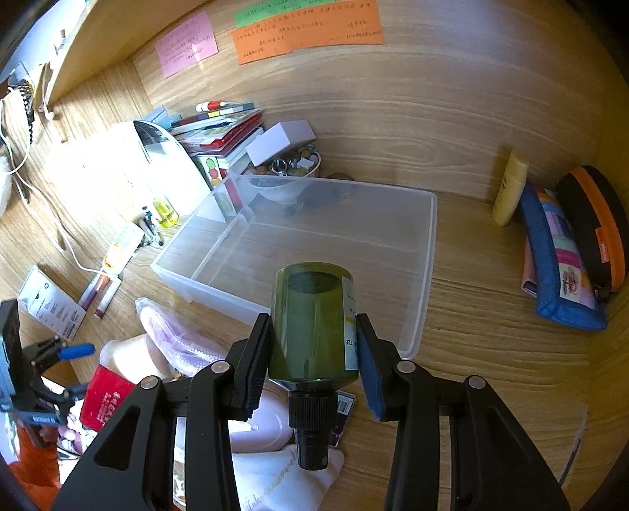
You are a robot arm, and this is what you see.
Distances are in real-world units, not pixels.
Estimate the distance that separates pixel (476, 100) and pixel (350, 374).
About 30.1 centimeters
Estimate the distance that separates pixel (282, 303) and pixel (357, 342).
About 3.6 centimeters
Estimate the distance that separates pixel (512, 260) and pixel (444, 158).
About 15.5 centimeters
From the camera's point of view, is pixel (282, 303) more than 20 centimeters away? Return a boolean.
False
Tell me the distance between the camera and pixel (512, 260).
About 20.3 centimeters
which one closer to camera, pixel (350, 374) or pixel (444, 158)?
Pixel (350, 374)
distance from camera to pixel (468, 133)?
About 21.7 centimeters
